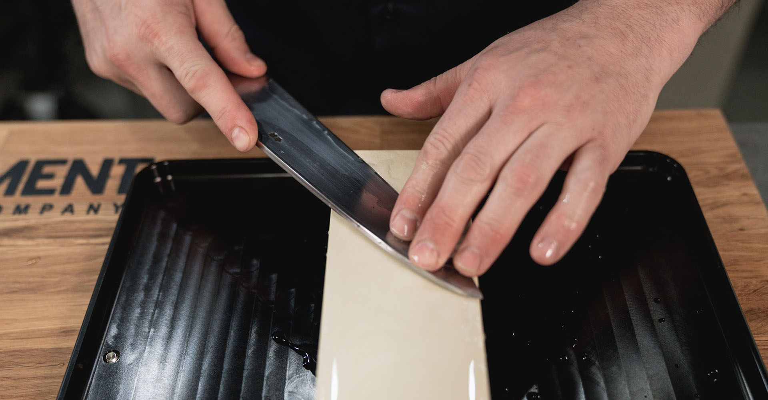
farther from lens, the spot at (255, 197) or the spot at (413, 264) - the spot at (255, 197)
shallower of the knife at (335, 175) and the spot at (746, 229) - the knife at (335, 175)
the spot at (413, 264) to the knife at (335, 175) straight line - 3.4in
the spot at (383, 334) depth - 14.7in
